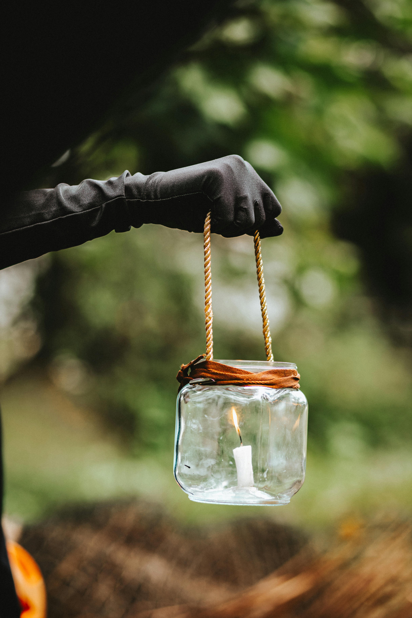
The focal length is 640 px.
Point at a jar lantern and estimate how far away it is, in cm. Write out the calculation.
Location: (240, 420)
Opposite edges: (208, 215), (245, 504)
Size in the image = √((245 - 208)² + (504 - 215)²) = 291 px
Real size ≈ 25.7 cm
Distance = focal length · real size / size in the image = 640 · 25.7 / 291 = 56.5 cm
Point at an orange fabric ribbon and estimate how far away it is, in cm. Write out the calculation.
Location: (236, 375)
Opposite edges: (180, 370), (298, 380)
Size in the image = √((298 - 180)² + (380 - 370)²) = 118 px
Real size ≈ 10.2 cm
Distance = focal length · real size / size in the image = 640 · 10.2 / 118 = 55.3 cm
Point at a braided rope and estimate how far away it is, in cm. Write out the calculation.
Location: (208, 288)
Opposite edges: (208, 212), (209, 359)
Size in the image = √((209 - 208)² + (359 - 212)²) = 147 px
Real size ≈ 13.0 cm
Distance = focal length · real size / size in the image = 640 · 13.0 / 147 = 56.6 cm
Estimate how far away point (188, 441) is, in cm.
57.6
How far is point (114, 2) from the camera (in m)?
0.479
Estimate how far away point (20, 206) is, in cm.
59.7
